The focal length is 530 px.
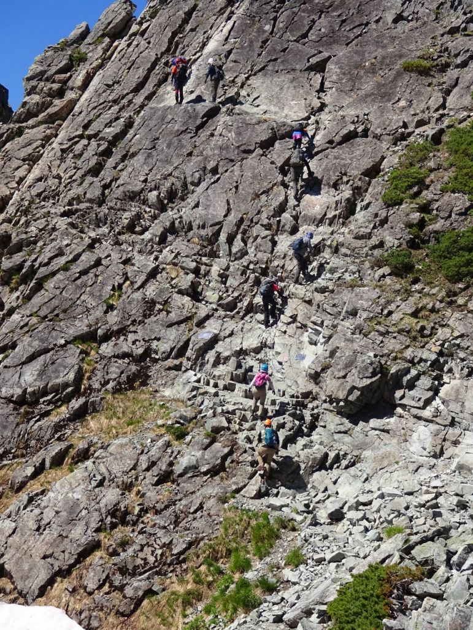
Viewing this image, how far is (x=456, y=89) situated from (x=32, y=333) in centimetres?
2439

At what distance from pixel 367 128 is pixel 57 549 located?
2383 cm

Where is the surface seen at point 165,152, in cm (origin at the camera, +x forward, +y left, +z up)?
(3145, 421, 959)

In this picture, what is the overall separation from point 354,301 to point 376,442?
575 centimetres

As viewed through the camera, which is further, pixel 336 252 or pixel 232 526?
pixel 336 252

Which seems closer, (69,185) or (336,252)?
(336,252)

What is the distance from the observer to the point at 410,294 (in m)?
20.2

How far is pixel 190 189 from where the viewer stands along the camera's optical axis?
29.1m

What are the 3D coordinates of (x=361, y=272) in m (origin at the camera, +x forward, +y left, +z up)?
(21.80, -5.13, 1.75)

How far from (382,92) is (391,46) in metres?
4.50

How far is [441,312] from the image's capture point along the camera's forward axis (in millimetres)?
19109

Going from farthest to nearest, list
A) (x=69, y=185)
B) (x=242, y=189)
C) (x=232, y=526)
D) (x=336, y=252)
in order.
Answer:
1. (x=69, y=185)
2. (x=242, y=189)
3. (x=336, y=252)
4. (x=232, y=526)

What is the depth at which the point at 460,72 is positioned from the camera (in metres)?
27.4

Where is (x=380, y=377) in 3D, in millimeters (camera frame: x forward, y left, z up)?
(18156, -4900, -2146)

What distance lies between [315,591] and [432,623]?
3.22m

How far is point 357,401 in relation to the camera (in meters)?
18.2

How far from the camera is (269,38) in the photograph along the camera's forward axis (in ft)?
114

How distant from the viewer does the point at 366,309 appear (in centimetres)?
2031

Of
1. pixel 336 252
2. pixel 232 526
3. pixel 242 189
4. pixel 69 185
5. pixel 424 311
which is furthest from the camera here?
pixel 69 185

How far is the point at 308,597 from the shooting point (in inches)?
480

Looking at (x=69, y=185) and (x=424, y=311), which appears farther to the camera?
(x=69, y=185)

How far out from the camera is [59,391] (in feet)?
76.7

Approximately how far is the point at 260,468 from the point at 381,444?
4003 millimetres
